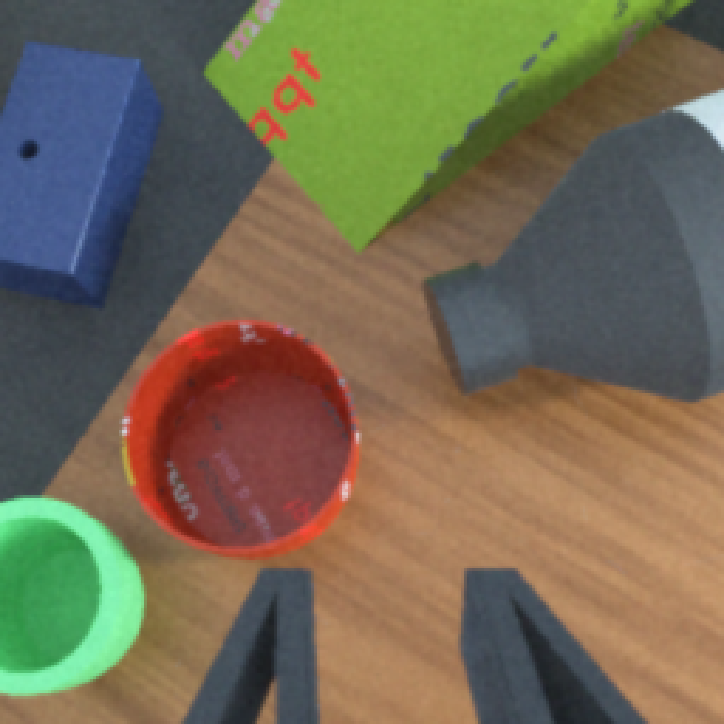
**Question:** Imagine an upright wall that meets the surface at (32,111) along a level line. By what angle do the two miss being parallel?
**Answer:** 90°

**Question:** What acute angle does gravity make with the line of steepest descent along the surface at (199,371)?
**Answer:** 7°

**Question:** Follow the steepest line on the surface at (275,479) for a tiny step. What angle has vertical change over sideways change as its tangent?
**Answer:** 0°

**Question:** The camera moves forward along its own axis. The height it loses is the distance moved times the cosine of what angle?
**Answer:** 17°

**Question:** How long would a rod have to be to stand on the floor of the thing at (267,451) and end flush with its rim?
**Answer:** 3 centimeters

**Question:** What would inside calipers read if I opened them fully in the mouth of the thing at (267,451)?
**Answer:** 5 centimeters

